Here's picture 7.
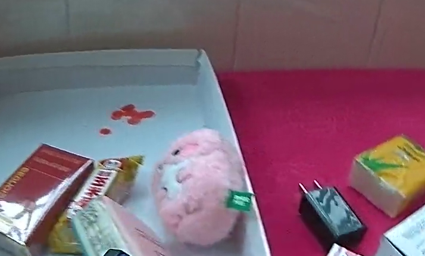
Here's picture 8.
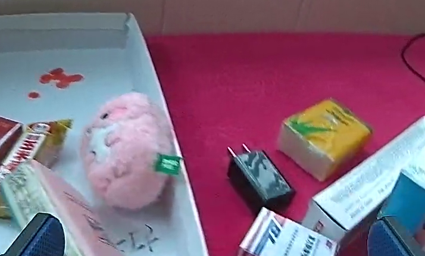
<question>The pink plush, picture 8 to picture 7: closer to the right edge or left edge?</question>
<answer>right edge</answer>
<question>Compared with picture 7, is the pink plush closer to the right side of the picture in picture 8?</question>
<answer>no</answer>
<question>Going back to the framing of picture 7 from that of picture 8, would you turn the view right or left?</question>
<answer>left</answer>
